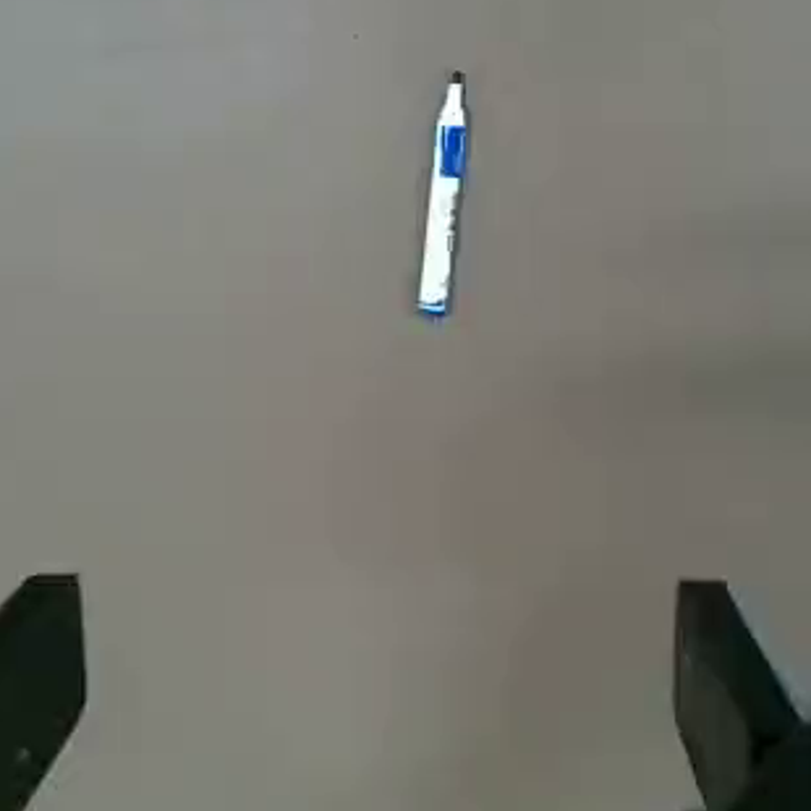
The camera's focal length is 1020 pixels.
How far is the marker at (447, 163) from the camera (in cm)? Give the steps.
Physical size ≈ 13.5 cm
Opposite edges: (431, 315), (458, 73)
Size in pixels = sqrt((458 - 431)^2 + (315 - 73)^2) = 244 px
Depth = focal length * physical size / size in pixels = 1020 * 13.5 / 244 = 56.4 cm
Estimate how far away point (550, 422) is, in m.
0.590
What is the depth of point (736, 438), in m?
0.587
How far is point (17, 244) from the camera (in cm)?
59.0
